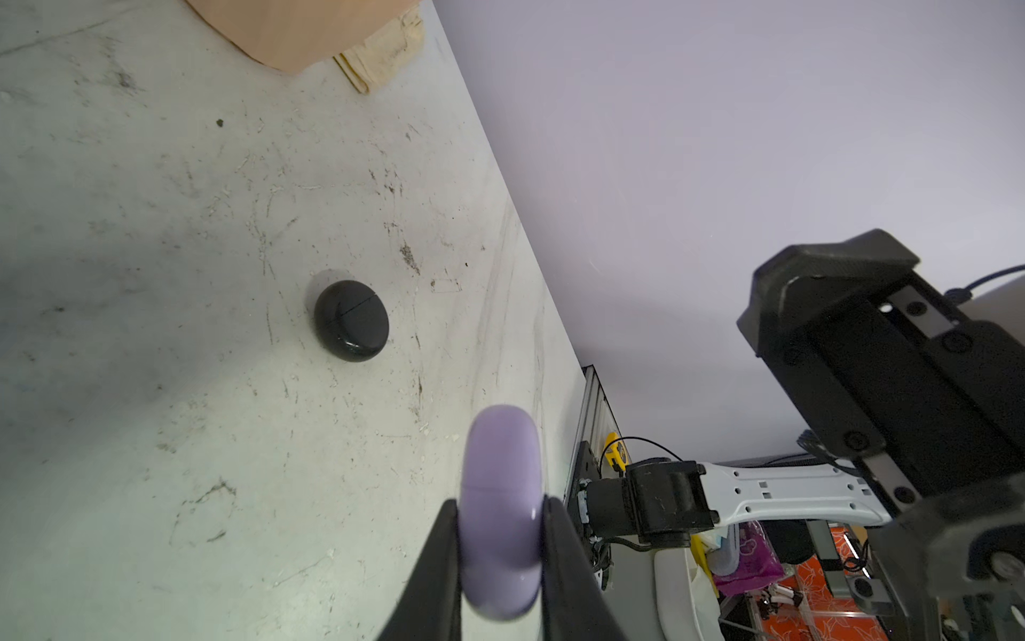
the lilac charging case located at <502, 516> distance from viewpoint (cm):
8.0
depth to the black case located at <350, 321> (cm):
21.9
the black case located at <350, 321>_width (cm):
4.4
direct distance the black case located at <350, 321>–the lilac charging case located at <502, 516> (cm):
17.1
